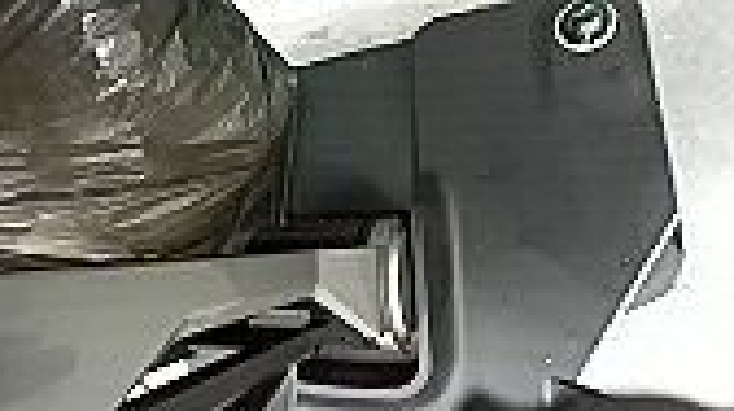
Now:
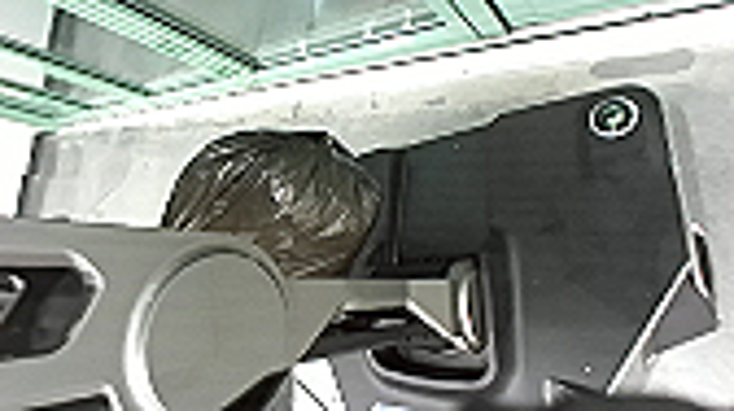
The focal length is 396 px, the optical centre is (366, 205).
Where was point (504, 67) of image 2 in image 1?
out of view
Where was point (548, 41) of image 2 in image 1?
out of view
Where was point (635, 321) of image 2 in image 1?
[611, 291]
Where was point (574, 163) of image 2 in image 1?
[531, 85]
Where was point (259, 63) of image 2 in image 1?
out of view
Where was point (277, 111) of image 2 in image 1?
hidden
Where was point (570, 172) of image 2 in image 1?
[526, 97]
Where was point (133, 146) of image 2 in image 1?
out of view
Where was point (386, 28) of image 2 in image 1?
out of view
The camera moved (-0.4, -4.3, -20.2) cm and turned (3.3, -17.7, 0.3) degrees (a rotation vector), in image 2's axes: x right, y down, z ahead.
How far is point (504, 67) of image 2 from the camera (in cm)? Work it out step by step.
In image 1: out of view, so can't triangulate
Depth ≈ 86.3 cm
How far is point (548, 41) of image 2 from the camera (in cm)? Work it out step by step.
In image 1: out of view, so can't triangulate
Depth ≈ 80.6 cm
